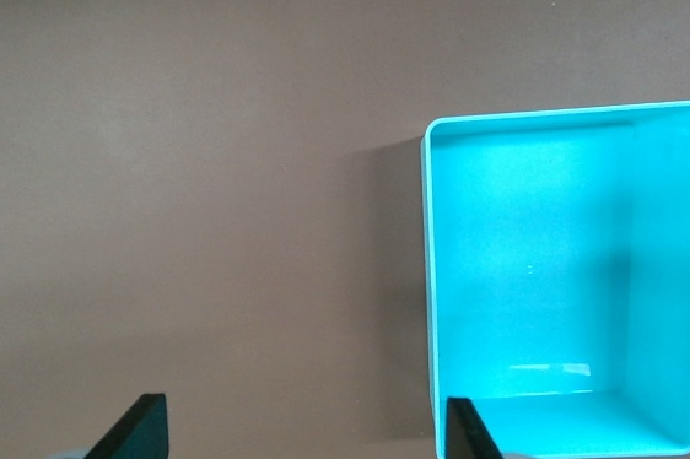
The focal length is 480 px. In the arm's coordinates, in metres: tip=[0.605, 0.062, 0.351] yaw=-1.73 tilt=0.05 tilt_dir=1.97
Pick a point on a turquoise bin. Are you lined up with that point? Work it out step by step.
Turquoise bin: pixel (569, 217)
Where the gripper would land: (343, 243)
Offset right in the image ≈ 0.239 m
Offset up in the image ≈ 0.025 m
Image right, in the arm's axes = (cos(yaw), sin(yaw)) = (cos(-1.73), sin(-1.73)) = (-0.159, -0.987)
Image up, in the arm's axes = (-sin(yaw), cos(yaw)) = (0.987, -0.159)
Move = offset right · image right + offset up · image up = 0.239 · (-0.159, -0.987) + 0.025 · (0.987, -0.159) = (-0.013, -0.240) m
Target = tip + move = (0.605, 0.062) + (-0.013, -0.240) = (0.592, -0.178) m
Length of the move = √((-0.013)² + (-0.240)²) = 0.240 m
Lined up (within 0.02 m)? 0.240 ≥ 0.02, so no
